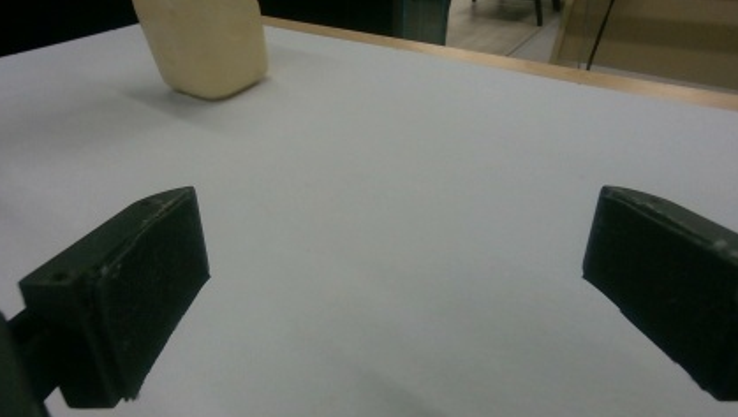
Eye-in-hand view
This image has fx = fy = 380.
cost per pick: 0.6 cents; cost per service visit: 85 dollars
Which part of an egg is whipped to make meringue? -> The egg white
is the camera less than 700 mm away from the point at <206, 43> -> yep
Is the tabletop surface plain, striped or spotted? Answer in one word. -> Plain
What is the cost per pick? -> 0.6 cents
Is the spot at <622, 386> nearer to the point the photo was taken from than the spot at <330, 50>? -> yep
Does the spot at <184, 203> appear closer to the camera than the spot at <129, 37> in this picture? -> yep
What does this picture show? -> It shows an open robot gripper over a pale table, with a cream-coloured object standing towards the back.
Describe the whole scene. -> A pale, mostly empty tabletop fills most of the view, with two dark gripper fingers reaching in from the left and right. A cream-coloured object with rounded corners stands near the top left, cut off by the edge of the photo. Beyond the table's wood-coloured edge, part of a room with a light floor can be seen.
